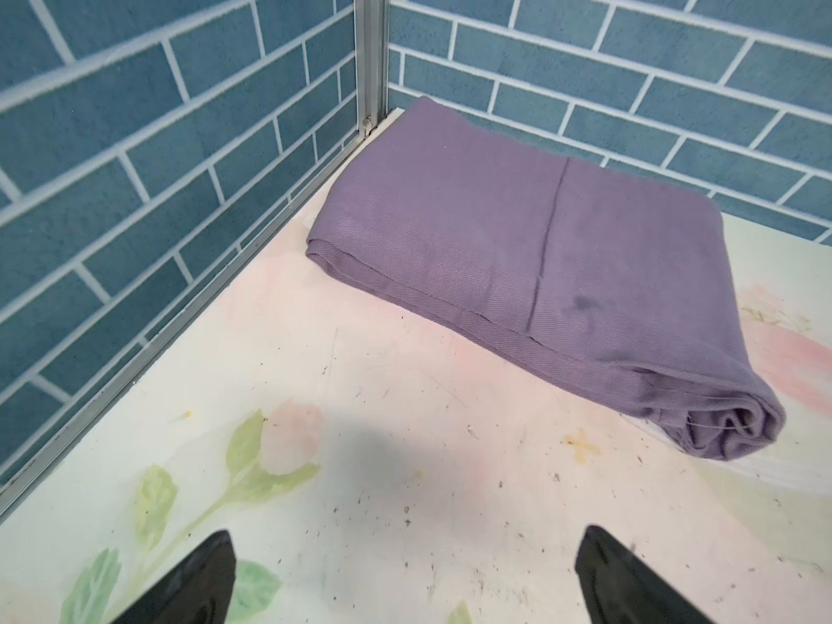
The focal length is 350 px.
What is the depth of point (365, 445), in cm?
22.3
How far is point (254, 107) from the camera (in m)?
0.319
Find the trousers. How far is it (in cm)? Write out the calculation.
Location: (540, 259)
Opposite edges: (355, 156), (744, 348)
Size in the image = sqrt((744 - 355)^2 + (348 - 156)^2) = 434 px
Actual size: about 33.9 cm
Distance from the camera = focal length * actual size / size in the image = 350 * 33.9 / 434 = 27.3 cm
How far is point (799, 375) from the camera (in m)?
0.289
